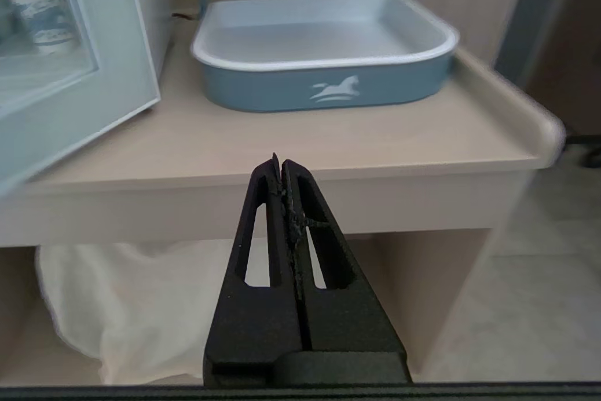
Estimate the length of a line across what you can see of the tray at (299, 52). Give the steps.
Real span: about 31.3 cm
Edge pixels: (196, 59), (458, 42)
Span in the image = sqrt((458 - 196)^2 + (59 - 42)^2) = 263 px
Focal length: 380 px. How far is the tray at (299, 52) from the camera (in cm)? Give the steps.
Depth = focal length * real span / span in the image = 380 * 31.3 / 263 = 45.2 cm
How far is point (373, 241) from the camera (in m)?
0.902
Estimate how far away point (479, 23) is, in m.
0.929
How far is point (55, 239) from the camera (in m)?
0.433
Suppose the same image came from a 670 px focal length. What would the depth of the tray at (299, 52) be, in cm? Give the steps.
Depth = focal length * real span / span in the image = 670 * 31.3 / 263 = 79.7 cm
